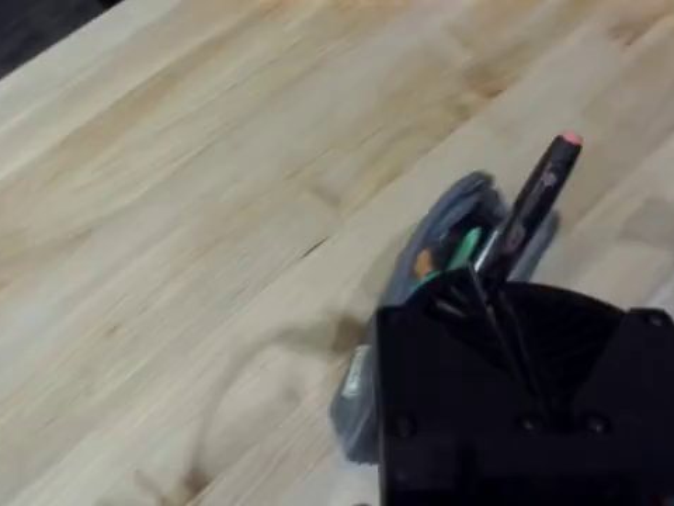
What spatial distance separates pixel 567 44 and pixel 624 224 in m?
0.198

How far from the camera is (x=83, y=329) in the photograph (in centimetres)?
43.9

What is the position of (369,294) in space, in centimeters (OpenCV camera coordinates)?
(2.9, 3.6, 43.9)

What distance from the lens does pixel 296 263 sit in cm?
45.0

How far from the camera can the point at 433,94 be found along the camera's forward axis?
498 millimetres

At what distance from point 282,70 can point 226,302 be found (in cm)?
23.6

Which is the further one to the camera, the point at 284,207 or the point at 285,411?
the point at 284,207

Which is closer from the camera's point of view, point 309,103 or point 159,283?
point 159,283

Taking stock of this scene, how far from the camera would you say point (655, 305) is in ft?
1.406

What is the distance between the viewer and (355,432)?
334 mm

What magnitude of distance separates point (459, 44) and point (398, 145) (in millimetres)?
133

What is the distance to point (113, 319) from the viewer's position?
441 millimetres

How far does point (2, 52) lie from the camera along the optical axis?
1735 millimetres

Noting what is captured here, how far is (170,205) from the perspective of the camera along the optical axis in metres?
0.471

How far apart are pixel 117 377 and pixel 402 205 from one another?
280 millimetres

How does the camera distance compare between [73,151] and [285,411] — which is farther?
[73,151]

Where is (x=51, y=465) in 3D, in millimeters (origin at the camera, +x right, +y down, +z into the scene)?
(-220, 164, 407)

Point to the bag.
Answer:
[450,232]
